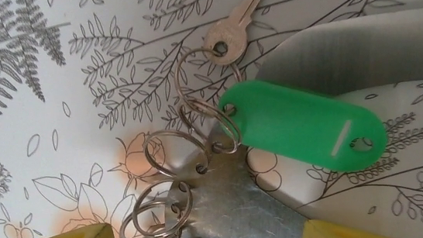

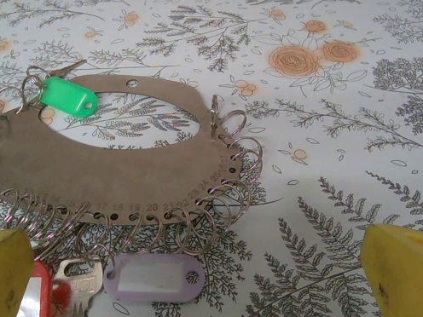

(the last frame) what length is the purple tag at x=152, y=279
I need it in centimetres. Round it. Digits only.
5
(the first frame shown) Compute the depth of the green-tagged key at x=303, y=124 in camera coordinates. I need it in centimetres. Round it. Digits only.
9
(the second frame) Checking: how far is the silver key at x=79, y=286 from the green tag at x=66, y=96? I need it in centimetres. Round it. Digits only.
13
